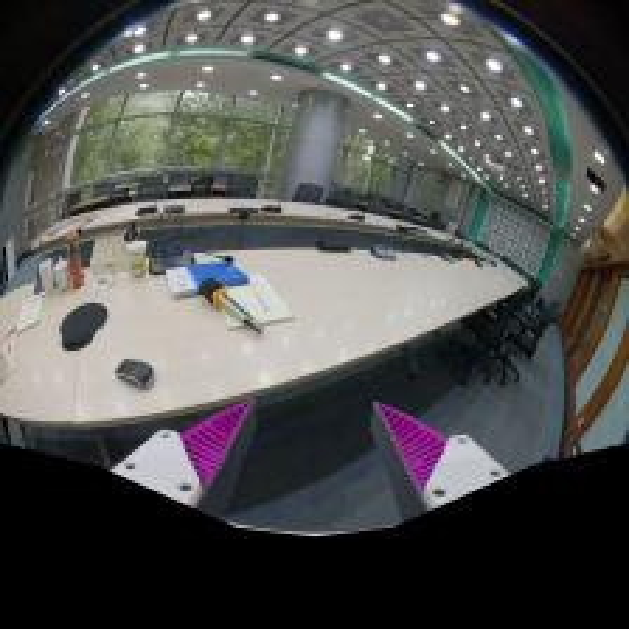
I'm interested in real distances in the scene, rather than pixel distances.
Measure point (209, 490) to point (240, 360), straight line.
0.54 m

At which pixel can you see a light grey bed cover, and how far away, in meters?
This image doesn't seem to have a light grey bed cover in it.

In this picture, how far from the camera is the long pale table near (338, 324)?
0.81 m

